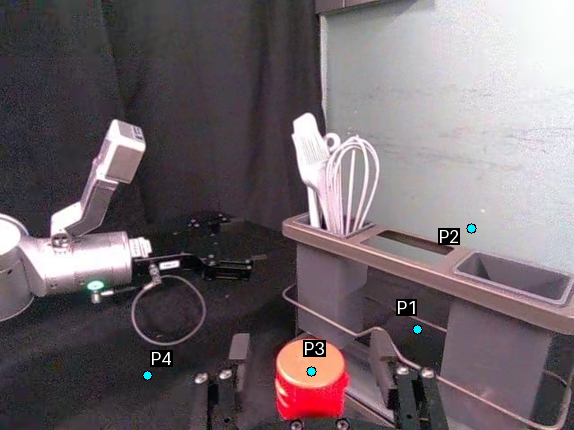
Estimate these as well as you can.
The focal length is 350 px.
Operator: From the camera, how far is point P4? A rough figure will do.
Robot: 15 inches
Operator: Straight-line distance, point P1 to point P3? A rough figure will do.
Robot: 14 inches
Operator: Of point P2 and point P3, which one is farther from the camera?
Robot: point P2
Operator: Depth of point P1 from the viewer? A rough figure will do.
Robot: 17 inches
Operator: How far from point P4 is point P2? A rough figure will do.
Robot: 27 inches
